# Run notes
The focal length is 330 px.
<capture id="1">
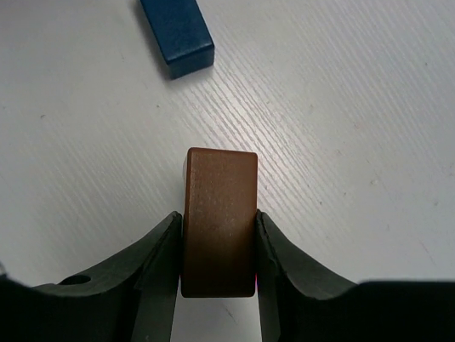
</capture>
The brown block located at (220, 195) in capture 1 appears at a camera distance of 13.4 centimetres.
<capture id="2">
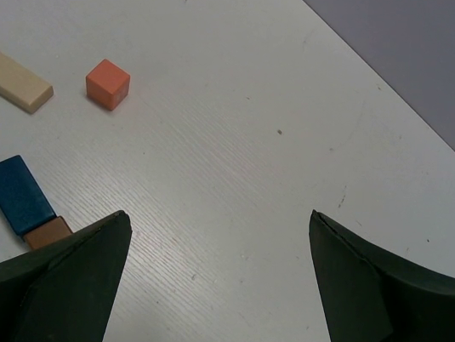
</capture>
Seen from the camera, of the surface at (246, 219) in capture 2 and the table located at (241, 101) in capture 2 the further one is the table located at (241, 101) in capture 2.
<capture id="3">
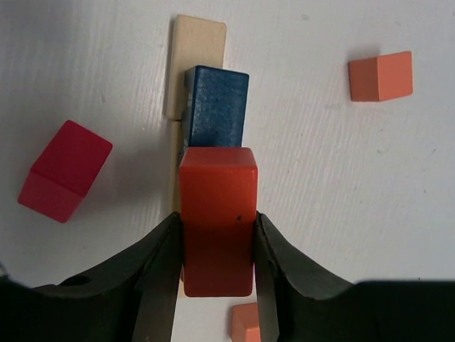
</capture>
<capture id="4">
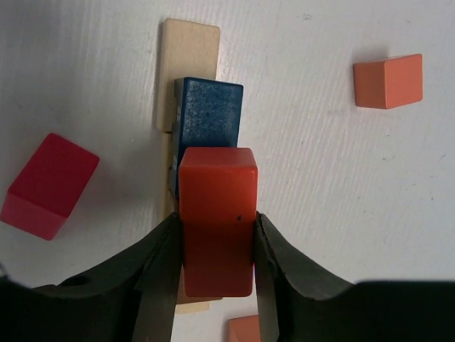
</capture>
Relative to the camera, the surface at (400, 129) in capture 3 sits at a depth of 27.2 centimetres.
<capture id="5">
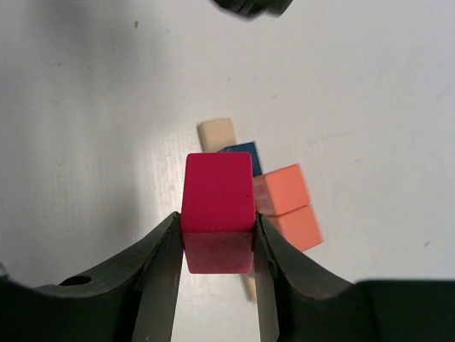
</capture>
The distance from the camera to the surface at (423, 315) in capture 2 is 6.0 centimetres.
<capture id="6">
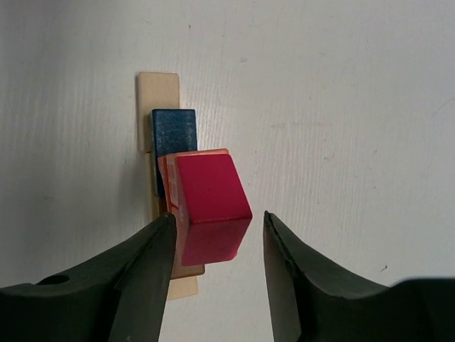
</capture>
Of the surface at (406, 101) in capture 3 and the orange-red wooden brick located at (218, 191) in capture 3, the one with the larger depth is the surface at (406, 101) in capture 3.
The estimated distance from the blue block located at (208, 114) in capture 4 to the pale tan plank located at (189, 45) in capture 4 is 4.5 centimetres.
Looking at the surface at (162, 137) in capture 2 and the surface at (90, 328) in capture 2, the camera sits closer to the surface at (90, 328) in capture 2.
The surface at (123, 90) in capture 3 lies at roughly 20.3 centimetres from the camera.
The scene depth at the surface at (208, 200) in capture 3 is 12.5 centimetres.
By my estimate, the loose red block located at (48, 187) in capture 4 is 16.8 centimetres from the camera.
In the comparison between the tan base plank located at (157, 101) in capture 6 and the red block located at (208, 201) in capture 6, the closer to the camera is the red block.
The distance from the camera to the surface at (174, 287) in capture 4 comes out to 11.9 centimetres.
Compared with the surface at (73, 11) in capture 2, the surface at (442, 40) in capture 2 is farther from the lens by 6.2 centimetres.
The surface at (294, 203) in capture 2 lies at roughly 37.1 centimetres from the camera.
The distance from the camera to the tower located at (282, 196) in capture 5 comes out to 23.4 centimetres.
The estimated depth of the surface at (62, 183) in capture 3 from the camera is 17.5 centimetres.
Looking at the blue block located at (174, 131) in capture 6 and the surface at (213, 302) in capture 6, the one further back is the surface at (213, 302) in capture 6.
